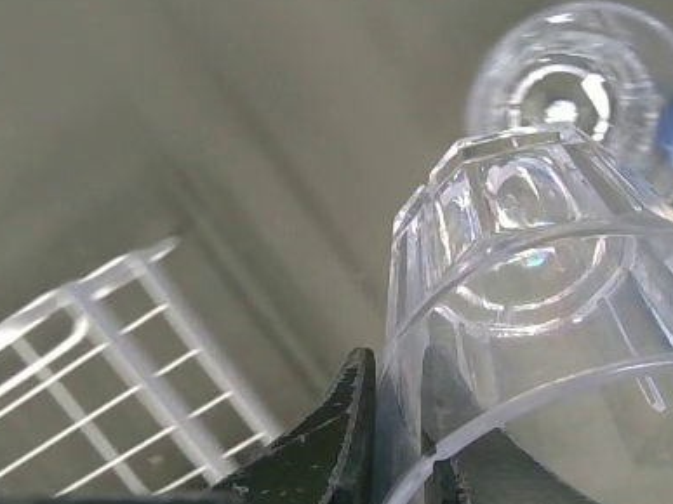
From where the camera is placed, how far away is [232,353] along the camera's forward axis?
38.0cm

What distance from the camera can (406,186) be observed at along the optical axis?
0.338 meters

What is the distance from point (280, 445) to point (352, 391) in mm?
23

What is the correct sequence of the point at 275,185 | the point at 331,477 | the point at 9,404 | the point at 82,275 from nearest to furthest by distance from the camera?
1. the point at 331,477
2. the point at 275,185
3. the point at 82,275
4. the point at 9,404

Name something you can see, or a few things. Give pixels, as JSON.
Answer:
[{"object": "clear glass", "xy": [614, 353]}]

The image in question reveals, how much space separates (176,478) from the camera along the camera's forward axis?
407 mm

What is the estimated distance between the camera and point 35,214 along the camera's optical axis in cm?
38.1

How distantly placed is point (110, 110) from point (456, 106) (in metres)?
0.173

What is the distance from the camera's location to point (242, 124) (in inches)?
13.65

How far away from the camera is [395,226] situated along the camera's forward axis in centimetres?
34.4

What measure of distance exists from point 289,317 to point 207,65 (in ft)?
0.437

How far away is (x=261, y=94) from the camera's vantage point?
0.341 meters

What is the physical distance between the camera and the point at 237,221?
36.0 cm

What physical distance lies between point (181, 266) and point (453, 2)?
19.2 cm

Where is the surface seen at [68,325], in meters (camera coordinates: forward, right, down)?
(0.393, -0.146, 0.041)

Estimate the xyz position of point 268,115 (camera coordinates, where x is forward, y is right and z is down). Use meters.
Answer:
(0.343, -0.032, -0.067)

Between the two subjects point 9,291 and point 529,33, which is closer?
point 529,33

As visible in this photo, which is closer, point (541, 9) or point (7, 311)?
point (541, 9)
